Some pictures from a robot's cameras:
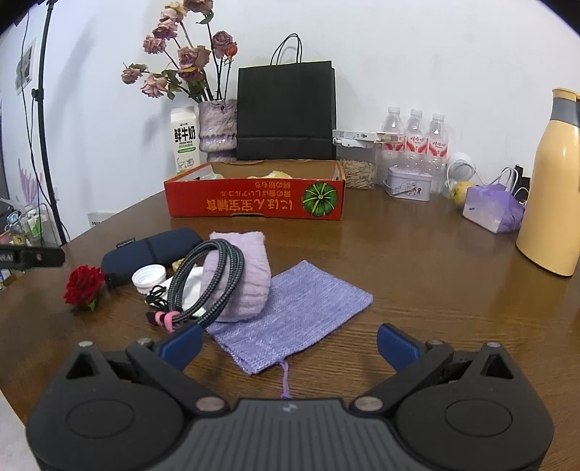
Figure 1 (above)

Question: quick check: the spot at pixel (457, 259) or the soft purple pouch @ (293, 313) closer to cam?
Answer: the soft purple pouch @ (293, 313)

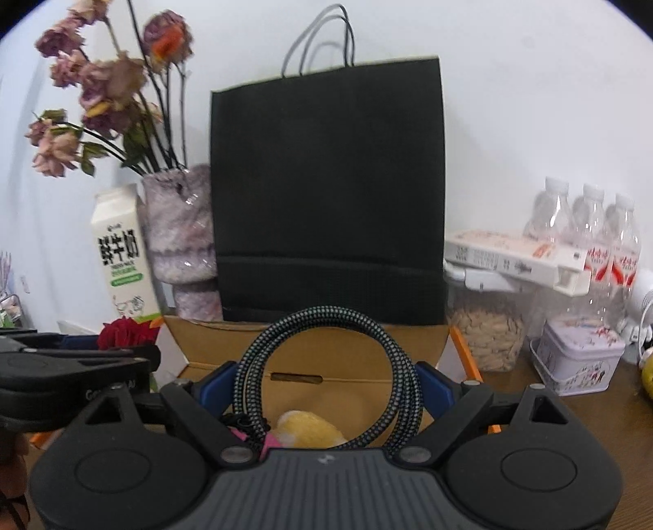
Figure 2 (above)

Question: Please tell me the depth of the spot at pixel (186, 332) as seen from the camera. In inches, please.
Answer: around 12.7 inches

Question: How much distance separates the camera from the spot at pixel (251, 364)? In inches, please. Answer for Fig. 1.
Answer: around 7.0 inches

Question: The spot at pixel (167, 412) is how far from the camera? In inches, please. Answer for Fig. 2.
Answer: around 2.9 inches

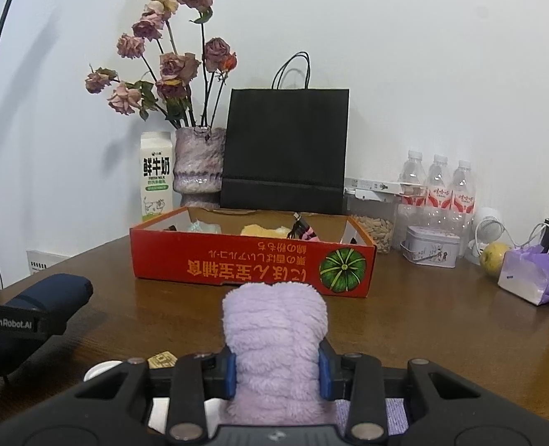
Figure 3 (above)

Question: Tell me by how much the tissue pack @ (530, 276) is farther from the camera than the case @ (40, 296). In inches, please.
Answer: around 6.9 inches

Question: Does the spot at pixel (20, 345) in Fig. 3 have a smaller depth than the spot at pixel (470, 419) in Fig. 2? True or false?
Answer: false

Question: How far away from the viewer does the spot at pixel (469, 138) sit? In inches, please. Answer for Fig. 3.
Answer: around 23.6 inches

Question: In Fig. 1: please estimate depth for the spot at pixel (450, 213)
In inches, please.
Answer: around 19.8 inches

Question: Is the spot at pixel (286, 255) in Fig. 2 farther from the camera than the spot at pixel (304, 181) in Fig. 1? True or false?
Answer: false

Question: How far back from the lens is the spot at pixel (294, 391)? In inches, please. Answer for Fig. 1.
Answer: around 6.7 inches

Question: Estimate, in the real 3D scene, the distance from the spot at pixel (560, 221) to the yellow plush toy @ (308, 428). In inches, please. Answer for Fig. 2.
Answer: around 14.3 inches

